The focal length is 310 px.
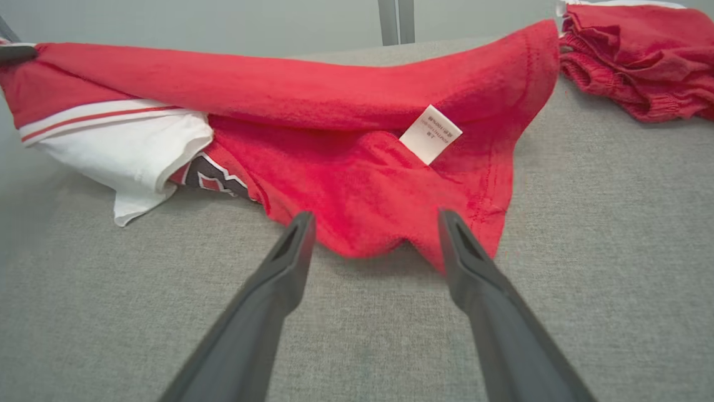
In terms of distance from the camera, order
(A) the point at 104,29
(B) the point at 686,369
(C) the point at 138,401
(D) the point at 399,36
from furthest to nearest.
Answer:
(A) the point at 104,29
(D) the point at 399,36
(C) the point at 138,401
(B) the point at 686,369

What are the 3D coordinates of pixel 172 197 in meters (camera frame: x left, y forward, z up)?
(0.150, 0.253, 0.003)

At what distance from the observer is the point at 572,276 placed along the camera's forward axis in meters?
0.165

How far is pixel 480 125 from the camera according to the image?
204 millimetres

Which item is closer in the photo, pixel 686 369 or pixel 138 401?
pixel 686 369

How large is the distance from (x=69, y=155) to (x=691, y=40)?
539 millimetres

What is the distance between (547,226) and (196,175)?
24.5cm

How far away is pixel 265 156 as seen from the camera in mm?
231

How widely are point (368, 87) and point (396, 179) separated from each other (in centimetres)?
7.4

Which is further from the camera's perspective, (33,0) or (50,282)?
(33,0)

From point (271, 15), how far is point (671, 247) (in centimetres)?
78.5

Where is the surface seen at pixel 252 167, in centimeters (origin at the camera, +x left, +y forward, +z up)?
(7.7, 23.0, 2.4)

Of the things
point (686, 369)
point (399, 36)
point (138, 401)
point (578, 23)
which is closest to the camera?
point (686, 369)

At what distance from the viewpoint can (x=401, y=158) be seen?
200 mm

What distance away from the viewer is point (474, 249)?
88 mm

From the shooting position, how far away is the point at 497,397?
64mm

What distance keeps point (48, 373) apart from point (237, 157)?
7.17 inches

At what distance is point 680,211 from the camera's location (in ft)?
0.576

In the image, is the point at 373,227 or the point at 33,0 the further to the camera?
the point at 33,0

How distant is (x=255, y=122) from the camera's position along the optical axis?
0.233 meters

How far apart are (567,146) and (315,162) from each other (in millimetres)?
186

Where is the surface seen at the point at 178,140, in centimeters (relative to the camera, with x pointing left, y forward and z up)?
(13.2, 23.0, 4.5)

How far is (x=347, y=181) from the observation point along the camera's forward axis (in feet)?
0.662
